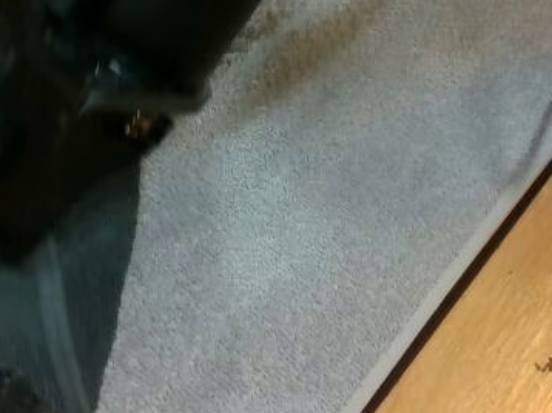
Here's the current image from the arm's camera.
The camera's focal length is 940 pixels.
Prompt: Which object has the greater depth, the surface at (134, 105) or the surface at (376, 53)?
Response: surface at (376, 53)

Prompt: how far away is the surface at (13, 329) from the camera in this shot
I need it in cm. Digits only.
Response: 34.5

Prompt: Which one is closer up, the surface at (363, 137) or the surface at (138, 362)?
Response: surface at (138, 362)

